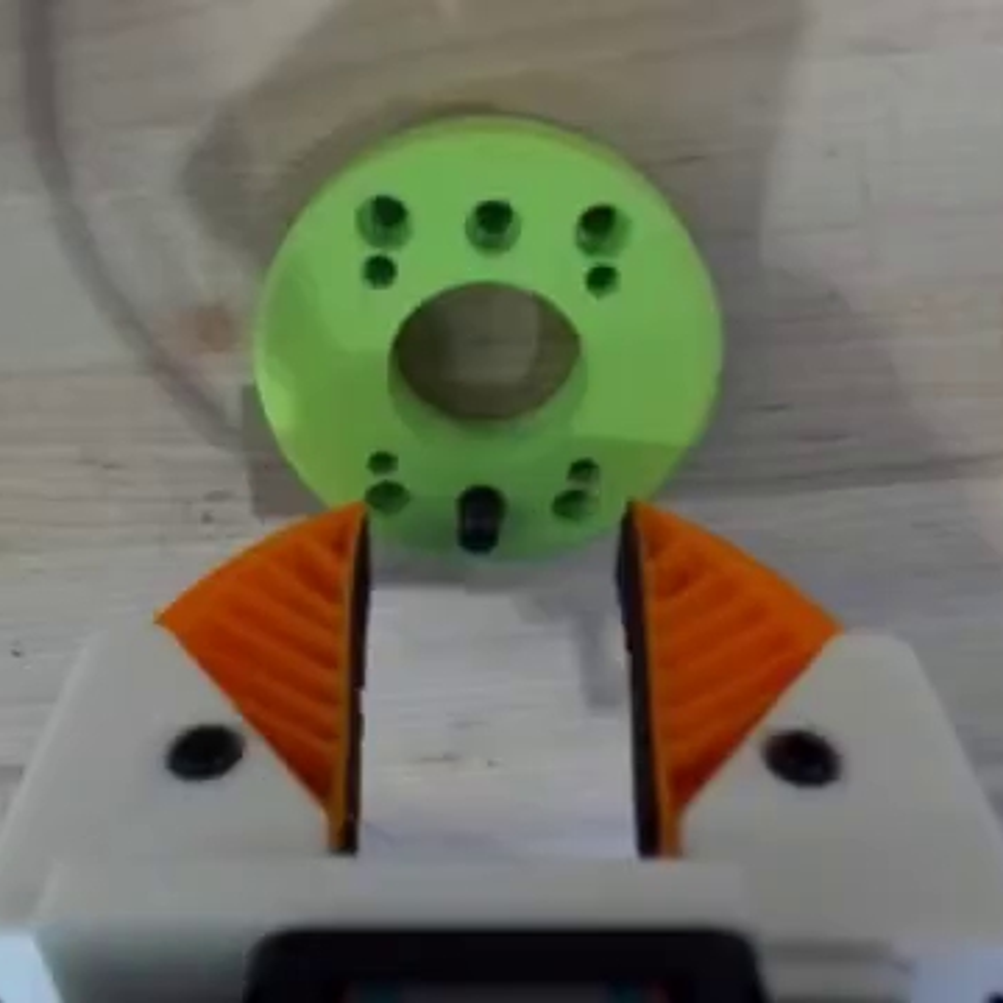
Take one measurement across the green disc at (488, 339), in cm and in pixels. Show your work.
Real size ≈ 8.8 cm
Endpoints: (326, 502), (645, 183)
Size in the image = sqrt((645 - 326)^2 + (502 - 183)^2) = 451 px
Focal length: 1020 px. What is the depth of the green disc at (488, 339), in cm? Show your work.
Distance = focal length * real size / size in the image = 1020 * 8.8 / 451 = 19.9 cm
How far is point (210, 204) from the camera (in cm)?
20.0
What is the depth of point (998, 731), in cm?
26.4
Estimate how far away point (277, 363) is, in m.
0.194
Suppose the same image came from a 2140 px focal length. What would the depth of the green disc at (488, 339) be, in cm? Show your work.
Distance = focal length * real size / size in the image = 2140 * 8.8 / 451 = 41.8 cm
